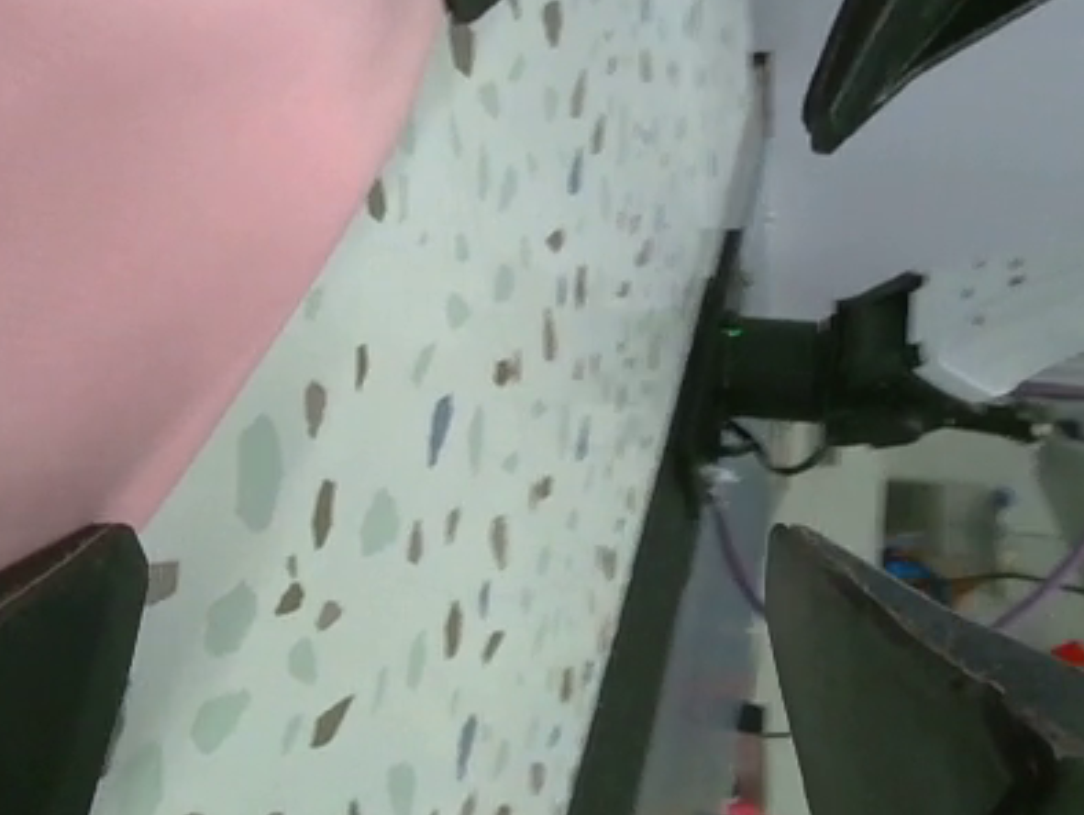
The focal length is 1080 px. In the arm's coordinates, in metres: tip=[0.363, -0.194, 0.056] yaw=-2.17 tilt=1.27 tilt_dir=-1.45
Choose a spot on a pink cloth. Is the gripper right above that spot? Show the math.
Pink cloth: pixel (28, 6)
Going straight down, the gripper lands at: (167, 504)
Error right in the picture ≈ -0.028 m
Error up in the picture ≈ 0.069 m
Picture right, in the arm's axes = (cos(yaw), sin(yaw)) = (cos(-2.17), sin(-2.17)) = (-0.564, -0.826)
Picture up, in the arm's axes = (-sin(yaw), cos(yaw)) = (0.826, -0.564)
Move = error right · picture right + error up · picture up = -0.028 · (-0.564, -0.826) + 0.069 · (0.826, -0.564) = (0.073, -0.016) m
Goal = tip + move = (0.363, -0.194) + (0.073, -0.016) = (0.436, -0.210) m
Length of the move = √(0.073² + (-0.016)²) = 0.075 m
Lined up (within 0.02 m)? 0.075 ≥ 0.02, so no
